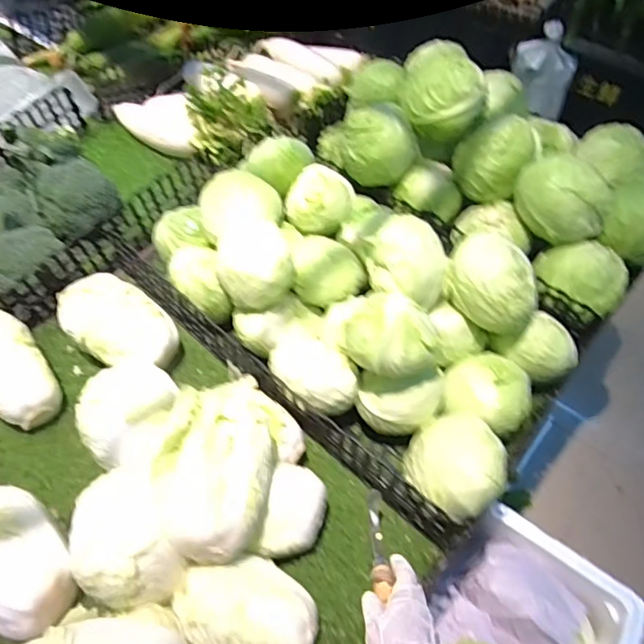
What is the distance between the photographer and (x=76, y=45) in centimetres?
123.3

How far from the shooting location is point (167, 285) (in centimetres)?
84.1

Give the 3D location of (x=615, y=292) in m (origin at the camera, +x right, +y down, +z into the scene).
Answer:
(0.486, -0.049, 0.849)

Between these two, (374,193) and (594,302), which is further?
(374,193)

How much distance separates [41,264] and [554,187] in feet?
2.70

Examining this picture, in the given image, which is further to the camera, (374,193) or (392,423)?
(374,193)

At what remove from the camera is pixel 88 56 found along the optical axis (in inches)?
46.94

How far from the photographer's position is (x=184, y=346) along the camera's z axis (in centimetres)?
86.3

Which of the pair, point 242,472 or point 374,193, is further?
point 374,193

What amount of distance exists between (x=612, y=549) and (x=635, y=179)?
118.8cm

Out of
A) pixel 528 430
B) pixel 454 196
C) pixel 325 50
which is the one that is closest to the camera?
pixel 528 430

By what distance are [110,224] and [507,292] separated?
0.65m

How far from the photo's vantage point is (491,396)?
72.3cm

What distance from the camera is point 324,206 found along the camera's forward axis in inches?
32.91

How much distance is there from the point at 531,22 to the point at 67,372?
184.0 cm

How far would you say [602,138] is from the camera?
959mm

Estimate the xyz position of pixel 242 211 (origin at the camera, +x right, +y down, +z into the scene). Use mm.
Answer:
(-119, -165, 772)

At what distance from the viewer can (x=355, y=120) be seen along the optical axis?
904mm

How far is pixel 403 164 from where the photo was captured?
935 millimetres

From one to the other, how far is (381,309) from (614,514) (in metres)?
1.35

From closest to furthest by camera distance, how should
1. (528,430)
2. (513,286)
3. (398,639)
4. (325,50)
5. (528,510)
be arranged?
(398,639), (513,286), (528,430), (325,50), (528,510)

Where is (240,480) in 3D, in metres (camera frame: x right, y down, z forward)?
(-0.090, 0.175, 0.564)

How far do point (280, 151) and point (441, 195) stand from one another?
1.014 feet
